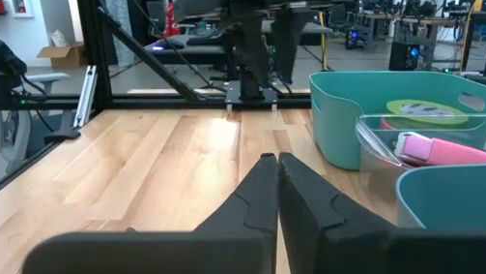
- the pink stapler from gripper fingertips: 0.352 m
